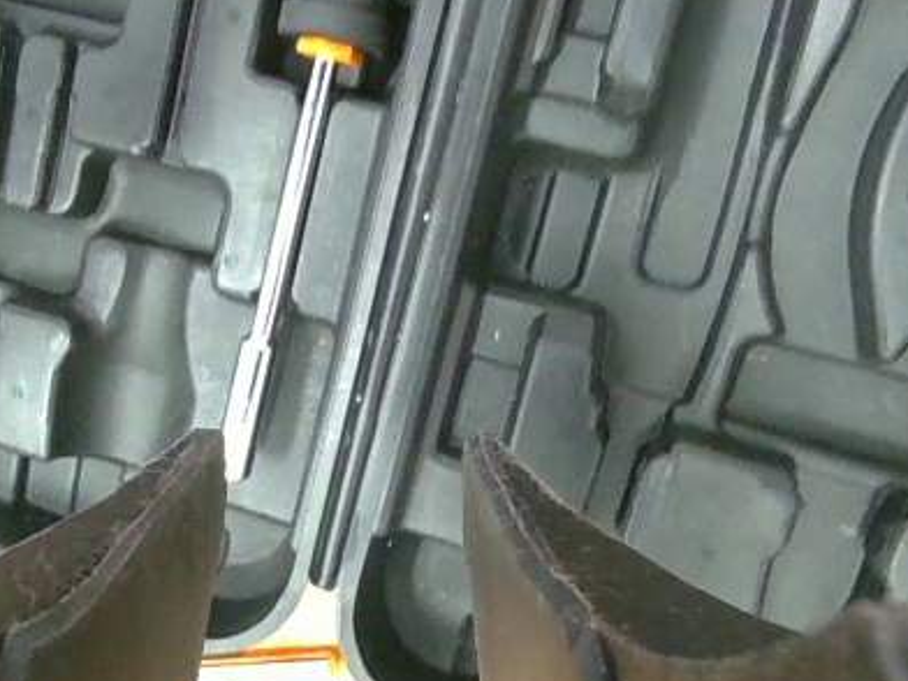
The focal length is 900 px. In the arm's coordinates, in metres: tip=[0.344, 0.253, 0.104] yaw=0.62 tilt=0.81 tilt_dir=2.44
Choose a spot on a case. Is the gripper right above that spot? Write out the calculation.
Case: at (719, 193)
Where the gripper would land: (414, 400)
Offset right in the picture ≈ 0.065 m
Offset up in the picture ≈ 0.047 m
Picture right, in the arm's axes = (cos(yaw), sin(yaw)) = (cos(0.62), sin(0.62)) = (0.814, 0.581)
Picture up, in the arm's axes = (-sin(yaw), cos(yaw)) = (-0.581, 0.814)
Move = offset right × picture right + offset up × picture up = 0.065 × (0.814, 0.581) + 0.047 × (-0.581, 0.814) = (0.026, 0.076) m
Target = tip + move = (0.344, 0.253) + (0.026, 0.076) = (0.370, 0.329) m
Length of the move = √(0.026² + 0.076²) = 0.080 m
Lined up (within 0.02 m)? 0.080 ≥ 0.02, so no
